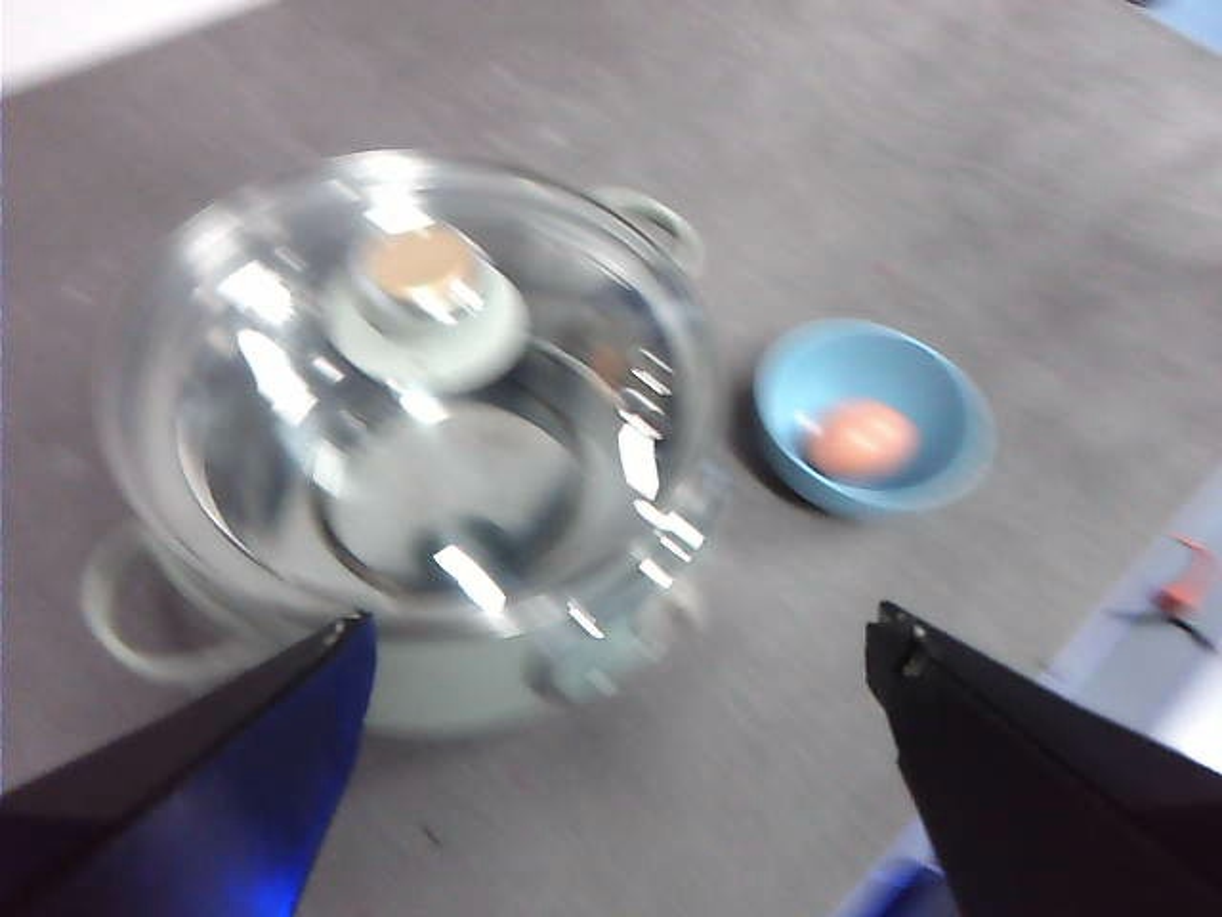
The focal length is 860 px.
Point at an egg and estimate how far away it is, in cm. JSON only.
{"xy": [860, 436], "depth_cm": 47.0}
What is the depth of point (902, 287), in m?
0.589
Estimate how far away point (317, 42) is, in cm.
68.1
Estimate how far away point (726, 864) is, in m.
0.390
